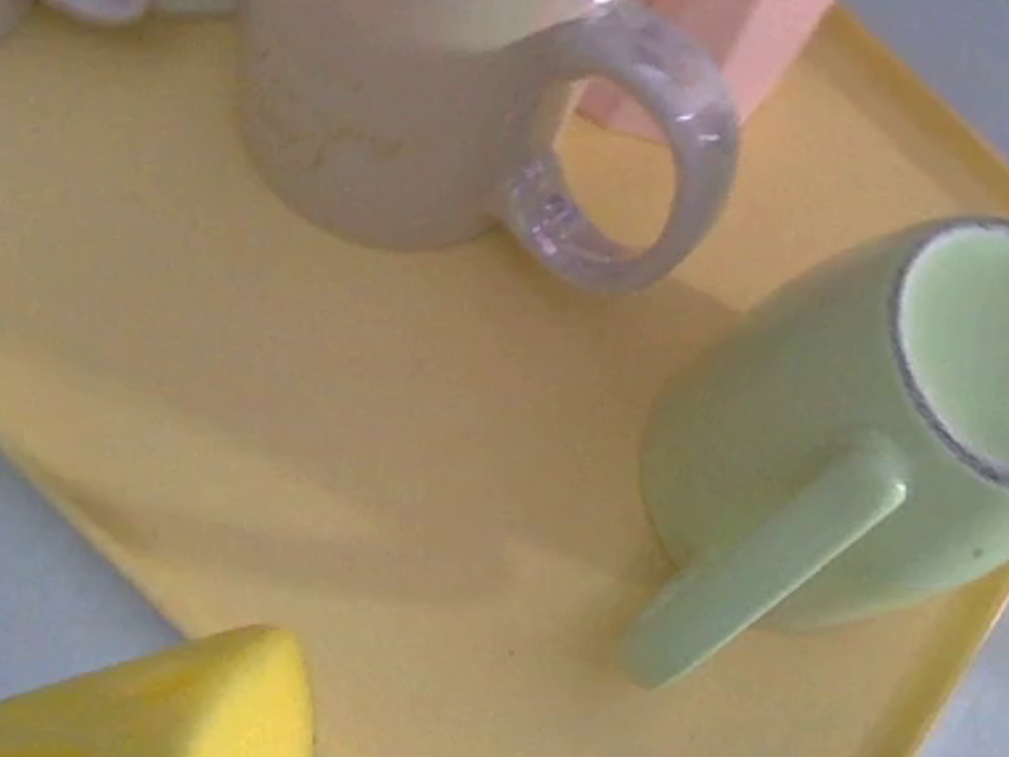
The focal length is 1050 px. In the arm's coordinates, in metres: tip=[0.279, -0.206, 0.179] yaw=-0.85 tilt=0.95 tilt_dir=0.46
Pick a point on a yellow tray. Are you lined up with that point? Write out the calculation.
Yellow tray: at (361, 448)
Going straight down, the gripper lands at: (429, 751)
Error right in the image ≈ -0.023 m
Error up in the image ≈ 0.067 m
Image right, in the arm's axes = (cos(yaw), sin(yaw)) = (cos(-0.85), sin(-0.85)) = (0.660, -0.751)
Image up, in the arm's axes = (-sin(yaw), cos(yaw)) = (0.751, 0.660)
Move = error right * image right + error up * image up = -0.023 * (0.660, -0.751) + 0.067 * (0.751, 0.660) = (0.035, 0.061) m
Goal = tip + move = (0.279, -0.206) + (0.035, 0.061) = (0.314, -0.145) m
Distance to move = sqrt(0.035^2 + 0.061^2) = 0.070 m
Lined up (within 0.02 m)? 0.070 >= 0.02, so no
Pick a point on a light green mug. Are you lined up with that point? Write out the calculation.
Light green mug: at (920, 408)
Going straight down, the gripper lands at: (429, 751)
Error right in the image ≈ 0.070 m
Error up in the image ≈ 0.053 m
Image right, in the arm's axes = (cos(yaw), sin(yaw)) = (cos(-0.85), sin(-0.85)) = (0.660, -0.751)
Image up, in the arm's axes = (-sin(yaw), cos(yaw)) = (0.751, 0.660)
Move = error right * image right + error up * image up = 0.070 * (0.660, -0.751) + 0.053 * (0.751, 0.660) = (0.086, -0.018) m
Goal = tip + move = (0.279, -0.206) + (0.086, -0.018) = (0.365, -0.224) m
Distance to move = sqrt(0.086^2 + (-0.018)^2) = 0.088 m
Lined up (within 0.02 m)? 0.088 >= 0.02, so no
